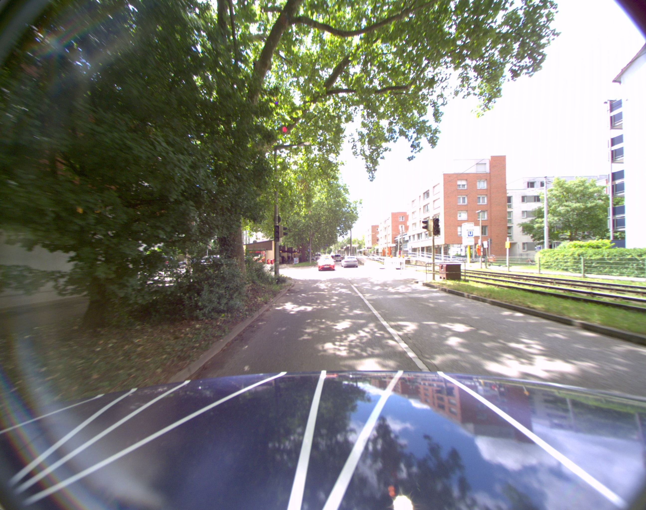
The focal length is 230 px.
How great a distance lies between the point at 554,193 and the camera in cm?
3310

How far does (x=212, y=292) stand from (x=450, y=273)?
1053 cm

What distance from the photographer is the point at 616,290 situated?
8.42 metres

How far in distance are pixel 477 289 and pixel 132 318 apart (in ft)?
36.8

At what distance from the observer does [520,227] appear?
4122 centimetres

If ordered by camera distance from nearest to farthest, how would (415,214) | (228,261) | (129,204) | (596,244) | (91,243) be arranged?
(91,243)
(129,204)
(228,261)
(596,244)
(415,214)

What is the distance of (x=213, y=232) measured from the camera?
14.2 ft

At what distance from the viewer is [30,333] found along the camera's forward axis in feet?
16.5

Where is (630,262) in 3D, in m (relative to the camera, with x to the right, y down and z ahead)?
(16.00, 0.26, 11.84)

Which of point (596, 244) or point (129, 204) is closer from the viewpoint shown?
point (129, 204)

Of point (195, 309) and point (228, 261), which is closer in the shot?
point (195, 309)

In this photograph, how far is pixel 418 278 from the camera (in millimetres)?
13286

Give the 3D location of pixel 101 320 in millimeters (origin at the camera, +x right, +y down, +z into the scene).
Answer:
(-4359, 1232, 4444)

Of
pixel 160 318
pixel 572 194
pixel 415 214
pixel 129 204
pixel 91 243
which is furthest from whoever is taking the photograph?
pixel 415 214

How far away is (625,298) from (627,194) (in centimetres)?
1524

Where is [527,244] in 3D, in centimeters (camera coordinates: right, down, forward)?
(3707, -243, 4142)

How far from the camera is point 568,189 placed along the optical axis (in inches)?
1267

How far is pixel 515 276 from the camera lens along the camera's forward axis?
1478 cm

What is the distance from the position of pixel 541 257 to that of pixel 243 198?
2295 cm

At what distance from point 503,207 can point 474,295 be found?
43.1 m

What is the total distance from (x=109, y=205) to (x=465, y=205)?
47244mm

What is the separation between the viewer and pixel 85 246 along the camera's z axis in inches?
121

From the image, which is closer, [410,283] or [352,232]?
[410,283]
